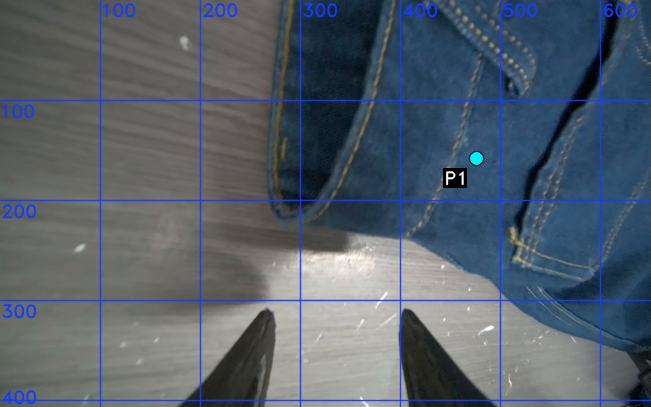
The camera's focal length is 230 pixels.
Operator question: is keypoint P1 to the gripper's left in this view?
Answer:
no
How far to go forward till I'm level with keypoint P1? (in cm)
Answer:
approx. 3.5 centimetres
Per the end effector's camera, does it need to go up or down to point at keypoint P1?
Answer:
up
